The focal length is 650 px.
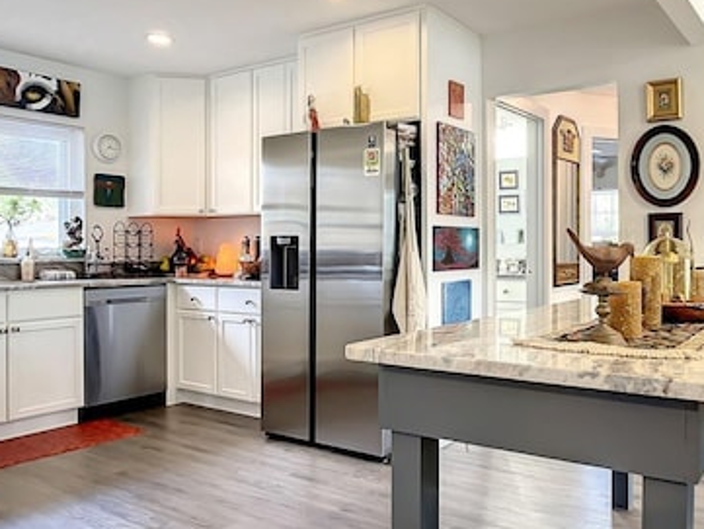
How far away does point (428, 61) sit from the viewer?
3539mm

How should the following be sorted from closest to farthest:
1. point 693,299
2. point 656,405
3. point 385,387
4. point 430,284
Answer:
point 656,405 < point 385,387 < point 693,299 < point 430,284

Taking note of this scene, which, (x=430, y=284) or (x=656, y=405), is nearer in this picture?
(x=656, y=405)

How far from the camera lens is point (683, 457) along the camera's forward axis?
1040mm

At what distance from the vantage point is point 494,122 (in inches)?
161

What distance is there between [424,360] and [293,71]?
366cm

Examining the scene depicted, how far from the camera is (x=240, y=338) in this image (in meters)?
4.51

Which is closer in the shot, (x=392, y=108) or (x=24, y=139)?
(x=392, y=108)

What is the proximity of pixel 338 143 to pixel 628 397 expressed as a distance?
2749mm

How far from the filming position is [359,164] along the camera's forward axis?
355 cm

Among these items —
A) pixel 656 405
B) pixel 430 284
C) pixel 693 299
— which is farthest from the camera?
pixel 430 284

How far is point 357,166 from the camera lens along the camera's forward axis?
11.7ft

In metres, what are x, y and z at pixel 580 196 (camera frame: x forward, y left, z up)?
(5.52, -2.03, 0.61)

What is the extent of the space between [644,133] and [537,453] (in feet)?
8.83

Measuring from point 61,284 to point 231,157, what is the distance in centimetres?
145

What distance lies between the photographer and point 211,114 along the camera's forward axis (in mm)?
5185

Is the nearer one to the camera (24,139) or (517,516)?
(517,516)

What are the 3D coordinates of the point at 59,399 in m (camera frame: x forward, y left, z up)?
(4.41, 1.81, -0.85)

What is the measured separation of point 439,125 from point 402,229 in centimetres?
65

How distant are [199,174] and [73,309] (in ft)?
4.49

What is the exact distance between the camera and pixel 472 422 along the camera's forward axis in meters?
1.31

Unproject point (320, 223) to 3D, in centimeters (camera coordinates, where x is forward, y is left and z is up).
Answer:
(375, 16, 24)

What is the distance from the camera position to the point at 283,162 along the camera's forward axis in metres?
3.94
